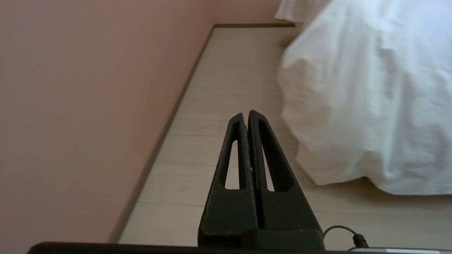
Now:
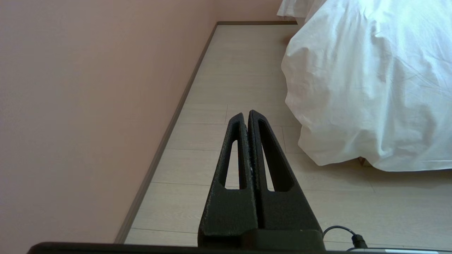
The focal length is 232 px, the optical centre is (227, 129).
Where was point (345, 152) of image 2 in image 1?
[347, 172]
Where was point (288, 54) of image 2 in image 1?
[284, 65]
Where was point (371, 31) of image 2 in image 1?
[377, 42]
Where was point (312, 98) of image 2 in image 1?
[311, 114]
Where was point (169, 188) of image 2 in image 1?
[157, 208]
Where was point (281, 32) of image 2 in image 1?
[280, 36]
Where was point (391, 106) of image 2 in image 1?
[399, 125]
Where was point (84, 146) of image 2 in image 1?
[52, 175]
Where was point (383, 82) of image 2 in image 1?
[391, 98]
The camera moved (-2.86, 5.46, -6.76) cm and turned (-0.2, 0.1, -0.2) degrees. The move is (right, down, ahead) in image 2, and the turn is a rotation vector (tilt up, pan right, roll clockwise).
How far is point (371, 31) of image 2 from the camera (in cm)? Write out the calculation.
Match in image 1: (377, 42)
Lens distortion: small
Without the rotation = (377, 42) rotated by (0.2, -0.1, 0.2) degrees = (377, 42)
Parallax in y = 42 − 31 = 11 px
Pixels from centre = 42 − 129 = -87 px
Depth = (focal length × move down − pixels from centre × move ahead) ÷ parallax = (232 × 5.46 − (-87) × (-6.76)) ÷ 11 = (1266.72 − 588.12) ÷ 11 = 678.6 ÷ 11 = 61.7 cm
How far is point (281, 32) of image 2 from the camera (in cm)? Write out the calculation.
Match in image 1: (280, 36)
Lens distortion: small
Without the rotation = (280, 36) rotated by (0.2, -0.1, 0.2) degrees = (280, 35)
Parallax in y = 35 − 32 = 3 px, too small to triangulate
Depth by eye ≈ 246.3 cm
